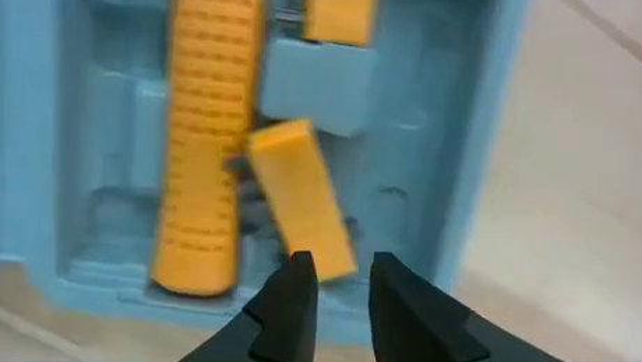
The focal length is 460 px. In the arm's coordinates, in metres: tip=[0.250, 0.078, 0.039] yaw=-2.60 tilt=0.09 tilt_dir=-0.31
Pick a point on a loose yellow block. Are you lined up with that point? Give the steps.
Loose yellow block: at (302, 200)
Where the gripper would land: (353, 237)
Offset right in the picture ≈ -0.015 m
Offset up in the picture ≈ 0.012 m
Picture right, in the arm's axes = (cos(yaw), sin(yaw)) = (cos(-2.60), sin(-2.60)) = (-0.857, -0.516)
Picture up, in the arm's axes = (-sin(yaw), cos(yaw)) = (0.516, -0.857)
Move = offset right × picture right + offset up × picture up = -0.015 × (-0.857, -0.516) + 0.012 × (0.516, -0.857) = (0.019, -0.003) m
New position = tip + move = (0.250, 0.078) + (0.019, -0.003) = (0.269, 0.075) m
Distance to move = √(0.019² + (-0.003)²) = 0.019 m
Lined up (within 0.02 m)? 0.019 < 0.02, so yes
